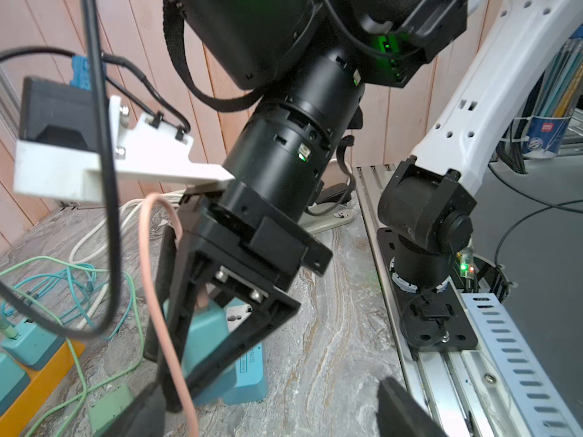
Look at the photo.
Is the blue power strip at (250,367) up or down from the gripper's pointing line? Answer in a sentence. To aim directly at the blue power strip at (250,367), the end effector must shift, in its own frame, down.
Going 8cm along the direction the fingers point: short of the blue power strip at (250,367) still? yes
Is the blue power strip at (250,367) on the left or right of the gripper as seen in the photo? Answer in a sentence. Relative to my fingers, the blue power strip at (250,367) is on my left.
